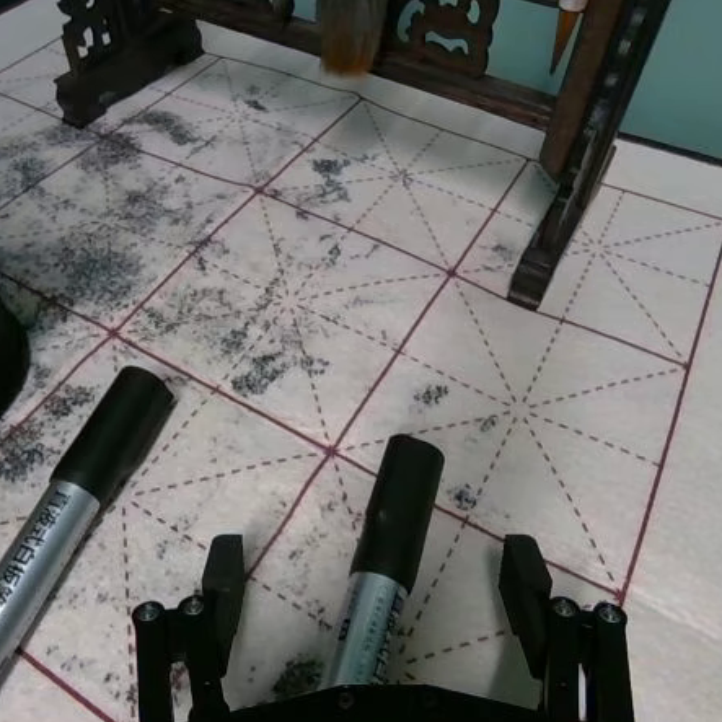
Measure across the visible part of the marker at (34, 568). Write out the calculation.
Real span ≈ 1.6 cm
Opposite edges: (7, 551), (56, 582)
Apparent span = sqrt((56 - 7)^2 + (582 - 551)^2) = 58 px
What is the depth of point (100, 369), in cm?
23.9
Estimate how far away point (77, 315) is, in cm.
25.5
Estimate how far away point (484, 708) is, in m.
0.104
